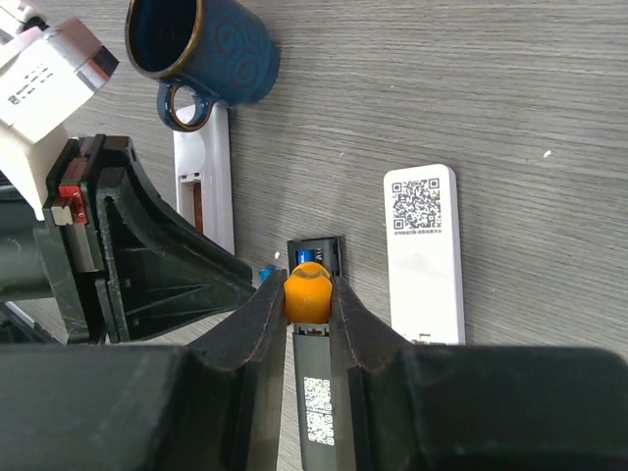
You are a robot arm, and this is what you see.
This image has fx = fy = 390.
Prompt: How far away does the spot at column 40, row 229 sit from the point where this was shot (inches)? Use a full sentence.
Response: Measured from the camera, the spot at column 40, row 229 is 6 in away.

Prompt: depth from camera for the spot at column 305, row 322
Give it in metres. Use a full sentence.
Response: The camera is separated from the spot at column 305, row 322 by 0.12 m.

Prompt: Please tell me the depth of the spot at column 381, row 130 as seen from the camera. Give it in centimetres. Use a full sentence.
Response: The camera is separated from the spot at column 381, row 130 by 23 cm.

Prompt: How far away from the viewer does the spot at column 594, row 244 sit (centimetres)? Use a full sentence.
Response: The spot at column 594, row 244 is at a depth of 18 cm.

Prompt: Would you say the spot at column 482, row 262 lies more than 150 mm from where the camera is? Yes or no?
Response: Yes

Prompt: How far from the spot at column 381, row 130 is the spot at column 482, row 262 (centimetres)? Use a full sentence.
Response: The segment joining the spot at column 482, row 262 and the spot at column 381, row 130 has a length of 10 cm.

